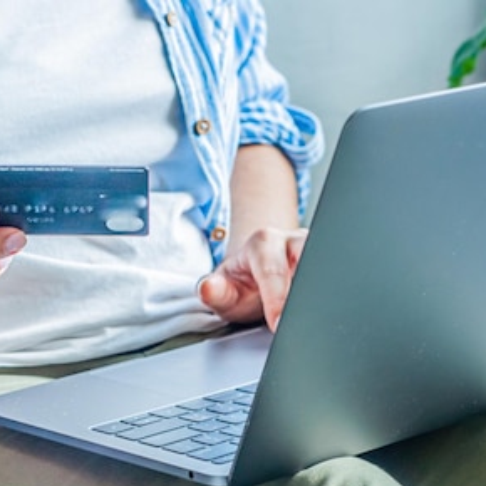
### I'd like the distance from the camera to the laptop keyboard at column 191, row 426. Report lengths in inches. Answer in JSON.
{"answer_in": 45.4}

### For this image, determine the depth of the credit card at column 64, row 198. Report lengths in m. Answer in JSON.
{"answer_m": 1.097}

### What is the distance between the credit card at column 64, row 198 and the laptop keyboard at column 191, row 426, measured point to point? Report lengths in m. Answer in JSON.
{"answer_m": 0.140}

